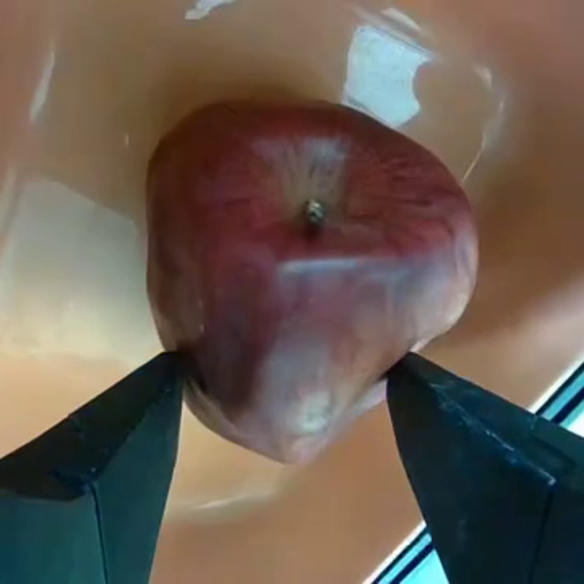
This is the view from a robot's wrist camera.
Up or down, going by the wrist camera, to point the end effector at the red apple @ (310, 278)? Go up.
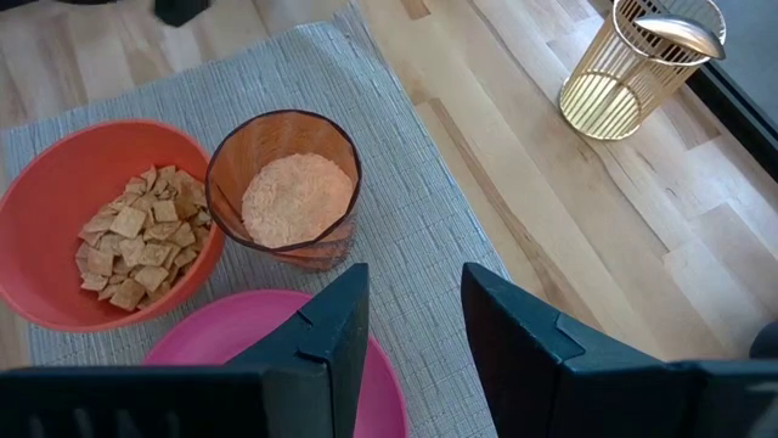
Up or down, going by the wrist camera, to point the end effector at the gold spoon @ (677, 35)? Go up.
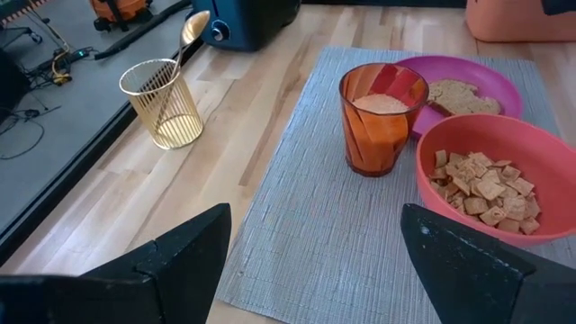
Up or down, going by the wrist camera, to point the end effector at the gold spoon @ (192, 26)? Go up.
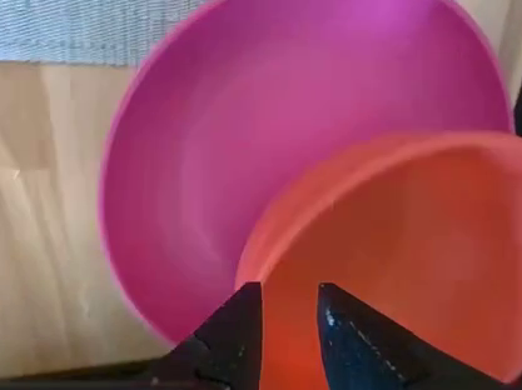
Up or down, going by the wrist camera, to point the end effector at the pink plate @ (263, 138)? Go up.
